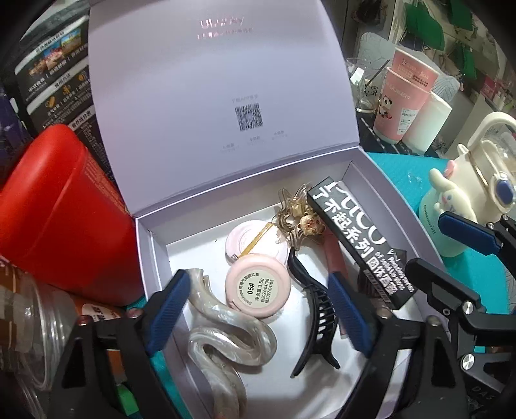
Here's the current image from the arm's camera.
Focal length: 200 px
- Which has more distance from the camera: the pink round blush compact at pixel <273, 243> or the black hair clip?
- The pink round blush compact.
